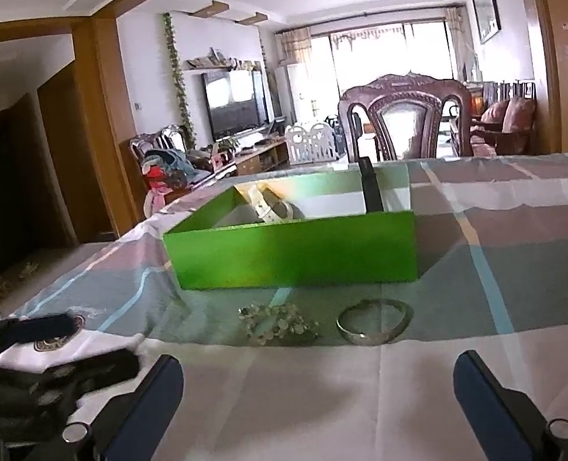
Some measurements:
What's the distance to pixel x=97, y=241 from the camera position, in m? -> 3.819 metres
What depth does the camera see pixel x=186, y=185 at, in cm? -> 324.4 centimetres
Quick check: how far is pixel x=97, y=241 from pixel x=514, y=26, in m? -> 4.848 metres
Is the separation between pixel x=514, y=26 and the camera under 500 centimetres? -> yes
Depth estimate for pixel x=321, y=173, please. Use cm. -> 52.7 centimetres
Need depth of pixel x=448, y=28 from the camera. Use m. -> 4.776 metres
